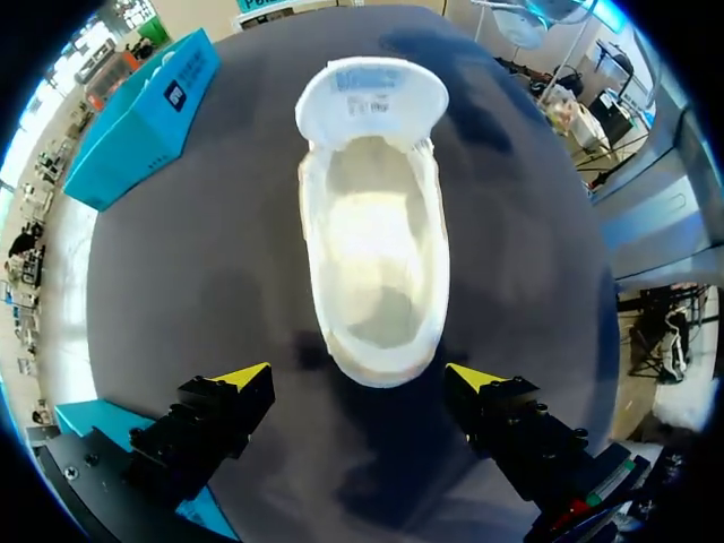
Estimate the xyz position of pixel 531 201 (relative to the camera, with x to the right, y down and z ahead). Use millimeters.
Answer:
(214, -94, 232)

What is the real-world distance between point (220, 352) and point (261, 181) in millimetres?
201

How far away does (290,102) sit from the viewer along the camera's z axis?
0.277m

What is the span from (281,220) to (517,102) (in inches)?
17.40

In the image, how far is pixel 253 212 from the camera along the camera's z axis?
0.802 ft

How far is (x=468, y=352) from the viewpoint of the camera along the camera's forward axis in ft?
0.680

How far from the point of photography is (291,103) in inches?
10.89

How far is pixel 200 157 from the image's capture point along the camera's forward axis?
268 mm

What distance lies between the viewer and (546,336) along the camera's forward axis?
203mm

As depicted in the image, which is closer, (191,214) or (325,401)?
(325,401)

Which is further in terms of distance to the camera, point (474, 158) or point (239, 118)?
point (239, 118)

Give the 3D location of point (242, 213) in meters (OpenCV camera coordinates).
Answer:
(-0.135, -0.073, 0.245)

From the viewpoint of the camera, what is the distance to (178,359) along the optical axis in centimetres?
21.8

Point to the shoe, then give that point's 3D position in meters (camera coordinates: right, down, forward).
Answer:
(373,250), at (0.013, -0.024, 0.218)

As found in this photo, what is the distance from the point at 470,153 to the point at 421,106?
0.195 meters

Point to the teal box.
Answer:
(137, 126)

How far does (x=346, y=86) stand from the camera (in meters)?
0.087

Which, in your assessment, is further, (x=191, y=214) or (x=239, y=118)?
(x=239, y=118)

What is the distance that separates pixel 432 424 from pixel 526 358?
0.402 feet
